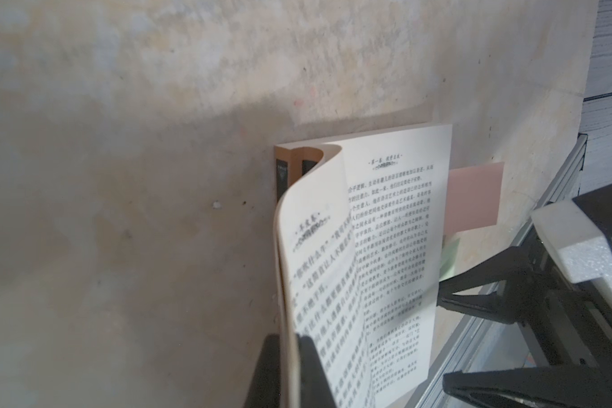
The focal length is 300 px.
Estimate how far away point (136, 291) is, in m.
0.12
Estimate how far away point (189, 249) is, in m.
0.13
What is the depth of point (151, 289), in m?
0.12
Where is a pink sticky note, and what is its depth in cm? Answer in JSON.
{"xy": [474, 195], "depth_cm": 23.7}
